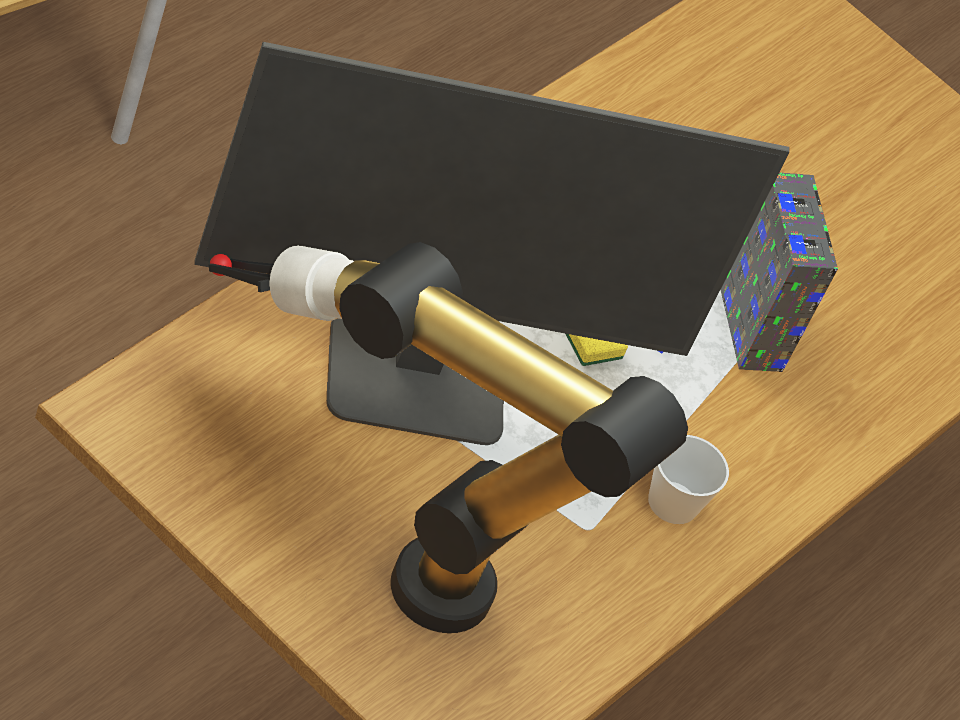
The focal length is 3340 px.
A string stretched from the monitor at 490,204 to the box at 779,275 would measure 0.5 m.
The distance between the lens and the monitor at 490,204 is 3.8 m.
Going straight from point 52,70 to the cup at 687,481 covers 1.8 m.
